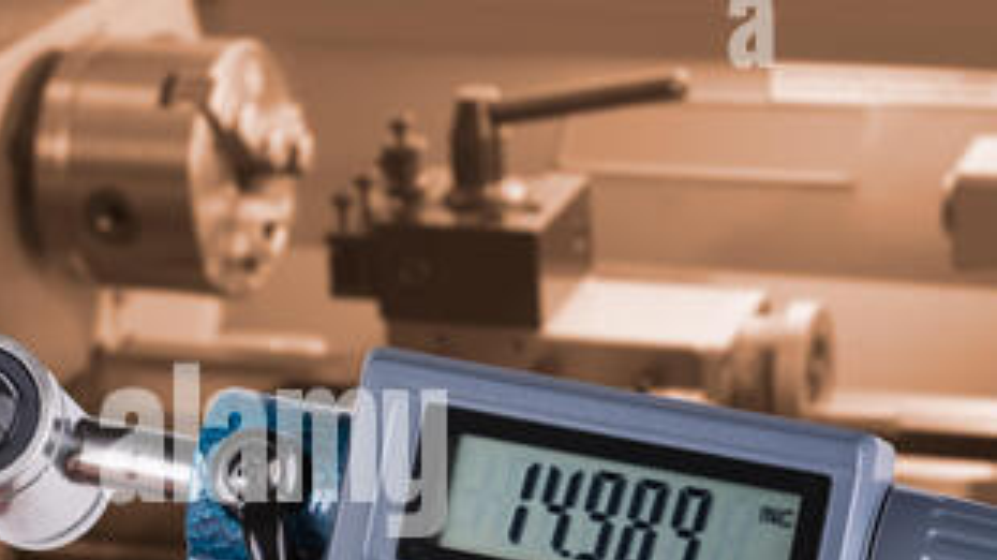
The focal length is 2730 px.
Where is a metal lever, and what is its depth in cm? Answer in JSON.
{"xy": [529, 107], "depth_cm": 116.1}
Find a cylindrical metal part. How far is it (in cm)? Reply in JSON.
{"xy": [165, 162], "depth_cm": 115.7}
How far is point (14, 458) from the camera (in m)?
0.582
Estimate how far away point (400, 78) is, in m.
1.464
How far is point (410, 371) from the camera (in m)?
0.572
